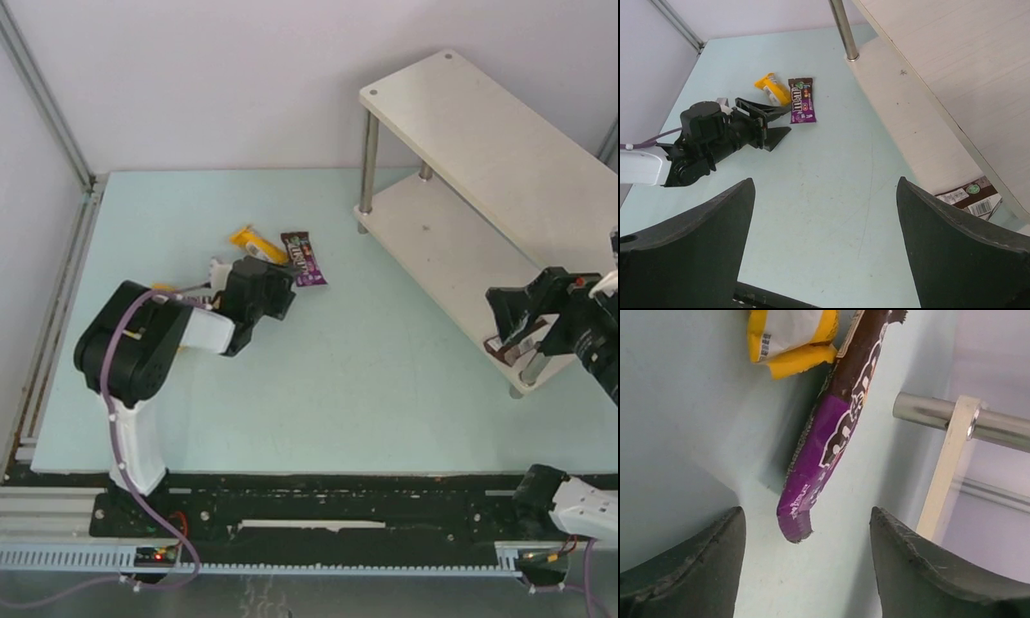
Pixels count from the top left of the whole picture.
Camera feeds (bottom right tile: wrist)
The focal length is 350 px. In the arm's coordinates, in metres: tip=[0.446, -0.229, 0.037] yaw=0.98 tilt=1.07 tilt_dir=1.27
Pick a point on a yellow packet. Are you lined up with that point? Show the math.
Yellow packet: at (794, 316)
Where the gripper would land if it went straight down: (787, 507)
Error right in the picture ≈ 0.004 m
Error up in the picture ≈ 0.078 m
Picture right, in the arm's axes = (cos(yaw), sin(yaw)) = (cos(0.98), sin(0.98)) = (0.557, 0.830)
Picture up, in the arm's axes = (-sin(yaw), cos(yaw)) = (-0.830, 0.557)
Move = error right * picture right + error up * picture up = 0.004 * (0.557, 0.830) + 0.078 * (-0.830, 0.557) = (-0.063, 0.047) m
New position = tip + move = (0.446, -0.229) + (-0.063, 0.047) = (0.383, -0.182) m
Distance to move = sqrt((-0.063)^2 + 0.047^2) = 0.079 m
Lined up (within 0.02 m)? 0.079 >= 0.02, so no
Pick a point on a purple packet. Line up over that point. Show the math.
Purple packet: at (835, 431)
Where the gripper would land if it went straight down: (787, 507)
Error right in the picture ≈ 0.030 m
Error up in the picture ≈ 0.025 m
Picture right, in the arm's axes = (cos(yaw), sin(yaw)) = (cos(0.98), sin(0.98)) = (0.557, 0.830)
Picture up, in the arm's axes = (-sin(yaw), cos(yaw)) = (-0.830, 0.557)
Move = error right * picture right + error up * picture up = 0.030 * (0.557, 0.830) + 0.025 * (-0.830, 0.557) = (-0.004, 0.039) m
New position = tip + move = (0.446, -0.229) + (-0.004, 0.039) = (0.442, -0.190) m
Distance to move = sqrt((-0.004)^2 + 0.039^2) = 0.039 m
Lined up before moving (within 0.02 m)? 0.039 >= 0.02, so no
